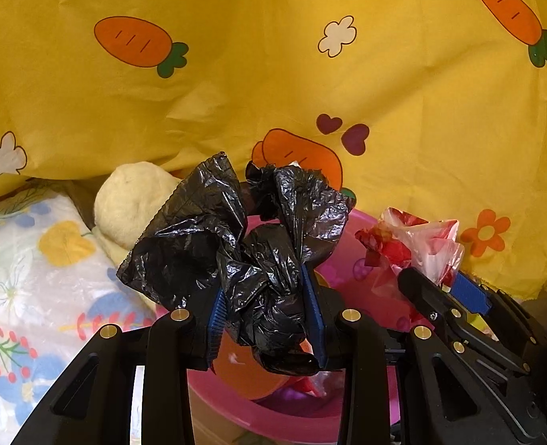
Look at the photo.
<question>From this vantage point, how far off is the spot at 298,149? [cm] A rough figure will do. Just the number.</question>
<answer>36</answer>
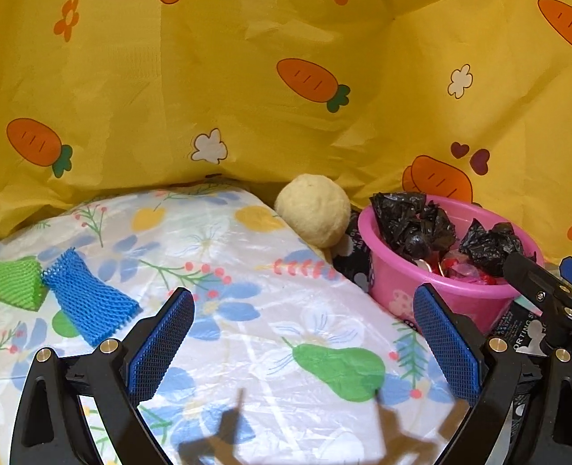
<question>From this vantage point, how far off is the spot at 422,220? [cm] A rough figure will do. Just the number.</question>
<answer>31</answer>
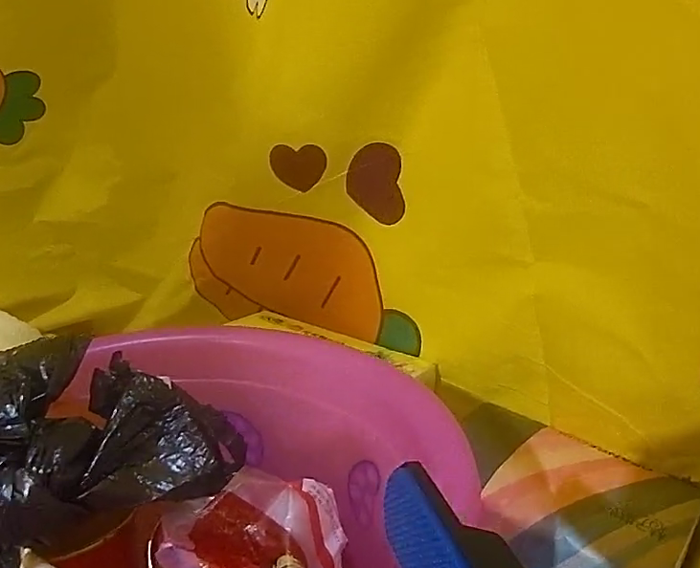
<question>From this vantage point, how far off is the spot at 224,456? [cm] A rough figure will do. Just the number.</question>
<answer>26</answer>
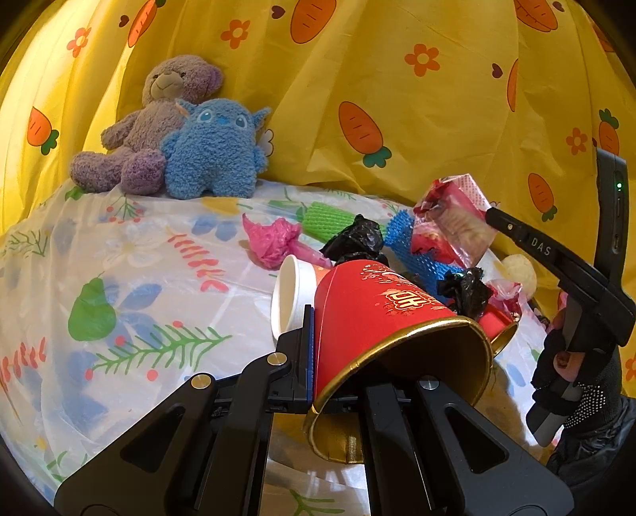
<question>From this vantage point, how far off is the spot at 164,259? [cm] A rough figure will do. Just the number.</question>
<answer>24</answer>
